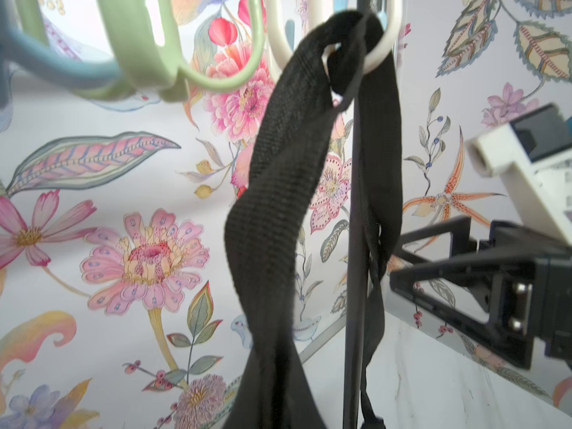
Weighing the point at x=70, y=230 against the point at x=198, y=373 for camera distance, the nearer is the point at x=70, y=230.
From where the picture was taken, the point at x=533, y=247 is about 0.16 meters away.
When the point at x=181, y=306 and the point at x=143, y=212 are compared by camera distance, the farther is the point at x=181, y=306.
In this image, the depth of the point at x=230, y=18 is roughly 0.30 meters.
